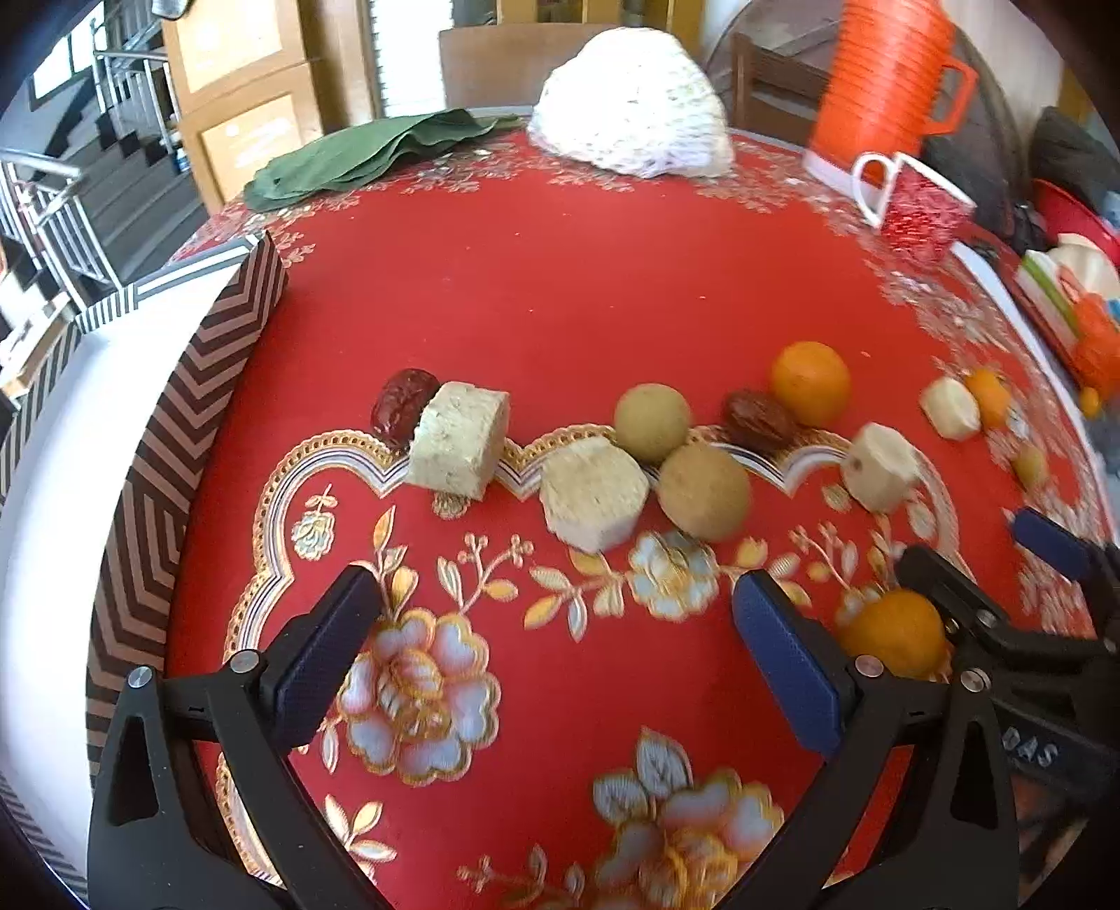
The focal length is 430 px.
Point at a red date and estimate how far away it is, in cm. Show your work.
Pixel: (402, 410)
Opposite edges: (383, 442), (420, 368)
Apparent span = sqrt((420 - 383)^2 + (442 - 368)^2) = 83 px
Real span: about 2.7 cm
Distance = focal length * real span / apparent span = 430 * 2.7 / 83 = 14.0 cm
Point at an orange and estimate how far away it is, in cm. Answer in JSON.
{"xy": [810, 383], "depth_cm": 13.2}
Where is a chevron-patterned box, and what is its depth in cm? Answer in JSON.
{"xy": [209, 391], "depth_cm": 13.2}
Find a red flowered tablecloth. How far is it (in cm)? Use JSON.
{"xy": [560, 295], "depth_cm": 18.4}
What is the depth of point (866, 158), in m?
0.218
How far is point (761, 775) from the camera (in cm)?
8.5
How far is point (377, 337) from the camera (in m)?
0.169
